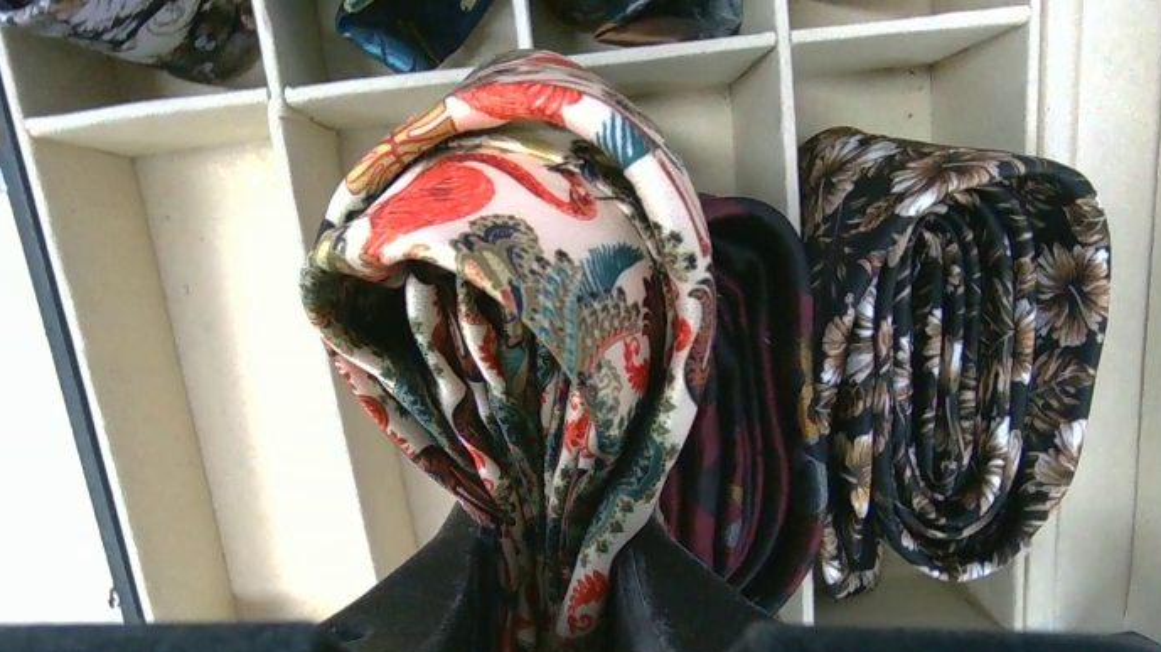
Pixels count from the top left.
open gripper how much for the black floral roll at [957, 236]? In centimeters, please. My estimate is 6.4 centimeters.
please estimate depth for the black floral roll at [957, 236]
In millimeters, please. I'd estimate 177 millimeters.
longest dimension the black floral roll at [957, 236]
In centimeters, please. 9.9 centimeters, roughly.
